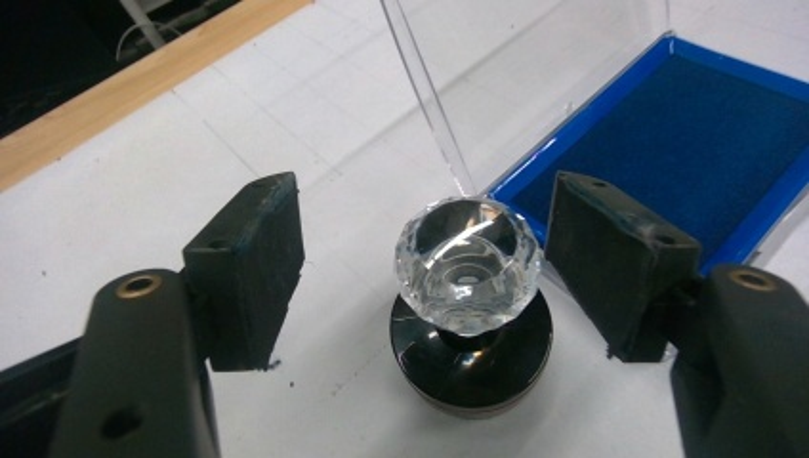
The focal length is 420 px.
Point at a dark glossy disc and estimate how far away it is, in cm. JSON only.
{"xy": [474, 374], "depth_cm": 12.5}
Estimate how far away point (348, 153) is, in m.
0.22
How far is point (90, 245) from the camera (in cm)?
21.0
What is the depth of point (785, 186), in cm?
15.0
